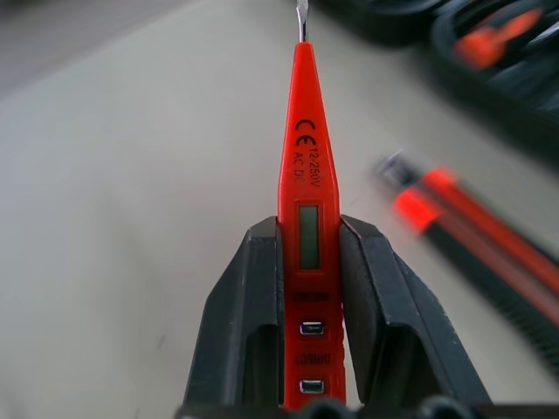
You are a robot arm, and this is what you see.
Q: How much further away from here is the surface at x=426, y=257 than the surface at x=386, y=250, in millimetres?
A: ~71 millimeters
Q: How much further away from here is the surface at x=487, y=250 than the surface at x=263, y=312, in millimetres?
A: ~80 millimeters
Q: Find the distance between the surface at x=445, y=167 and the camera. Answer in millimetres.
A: ~162 millimeters
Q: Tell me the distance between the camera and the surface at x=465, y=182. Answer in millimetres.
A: ~158 millimeters
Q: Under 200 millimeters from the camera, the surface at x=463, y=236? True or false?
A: True
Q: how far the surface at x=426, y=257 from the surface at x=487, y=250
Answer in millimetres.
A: ~25 millimeters
